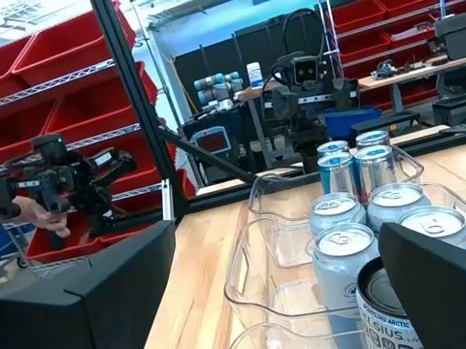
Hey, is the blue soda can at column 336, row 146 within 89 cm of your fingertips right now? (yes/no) Yes
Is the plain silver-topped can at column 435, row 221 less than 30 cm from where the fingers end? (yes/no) Yes
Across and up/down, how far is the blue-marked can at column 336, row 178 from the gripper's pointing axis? The in-plane displacement from the gripper axis to the blue-marked can at column 336, row 178 amounts to 11.7 cm right and 10.9 cm down.
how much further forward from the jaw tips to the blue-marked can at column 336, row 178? 33.4 cm forward.
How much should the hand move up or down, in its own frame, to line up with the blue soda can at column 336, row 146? For the arm to point straight at the blue soda can at column 336, row 146, its up/down shift in the tool frame is 8.2 cm down.
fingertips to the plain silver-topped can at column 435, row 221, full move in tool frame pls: It's 15.8 cm right, 8.1 cm down and 15.4 cm forward.
